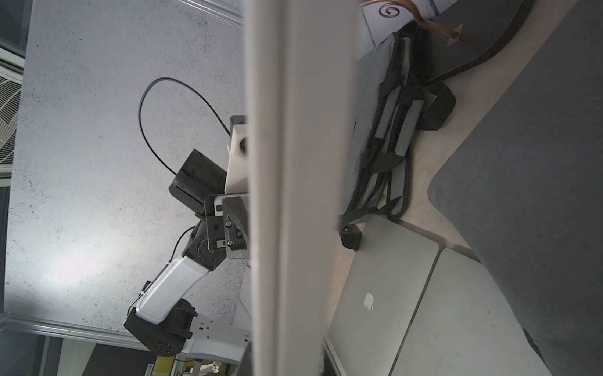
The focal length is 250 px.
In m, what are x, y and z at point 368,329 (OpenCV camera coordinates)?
(0.121, 0.245, 0.458)

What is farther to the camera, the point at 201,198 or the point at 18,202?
the point at 18,202

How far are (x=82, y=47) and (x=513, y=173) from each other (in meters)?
0.919

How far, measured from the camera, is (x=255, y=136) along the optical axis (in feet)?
0.142

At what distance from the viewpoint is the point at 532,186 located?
25.9 centimetres

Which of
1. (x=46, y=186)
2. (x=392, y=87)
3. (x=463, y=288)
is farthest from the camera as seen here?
(x=46, y=186)

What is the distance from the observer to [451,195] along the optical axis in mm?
341

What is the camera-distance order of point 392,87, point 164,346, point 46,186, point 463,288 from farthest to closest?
point 46,186 > point 392,87 > point 164,346 > point 463,288

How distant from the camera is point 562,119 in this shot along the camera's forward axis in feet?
0.834

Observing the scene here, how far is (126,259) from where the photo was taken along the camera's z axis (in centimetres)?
69.4

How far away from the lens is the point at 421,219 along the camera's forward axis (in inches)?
16.72

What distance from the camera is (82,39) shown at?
60.9 centimetres

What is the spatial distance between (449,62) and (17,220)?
106.9 centimetres

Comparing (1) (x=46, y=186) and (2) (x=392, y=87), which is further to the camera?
(1) (x=46, y=186)

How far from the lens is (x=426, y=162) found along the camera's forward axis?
0.449 meters

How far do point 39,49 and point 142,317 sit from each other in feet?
2.264

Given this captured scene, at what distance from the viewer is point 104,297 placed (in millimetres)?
689

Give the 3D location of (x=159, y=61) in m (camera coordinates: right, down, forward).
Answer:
(-0.397, -0.328, 0.665)

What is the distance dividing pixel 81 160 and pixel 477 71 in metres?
0.904

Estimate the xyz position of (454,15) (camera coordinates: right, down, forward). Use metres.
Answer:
(0.248, -0.264, 0.445)

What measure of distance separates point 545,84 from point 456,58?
0.546 ft

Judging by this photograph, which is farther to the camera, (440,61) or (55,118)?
(55,118)

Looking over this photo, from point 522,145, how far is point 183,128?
717 mm
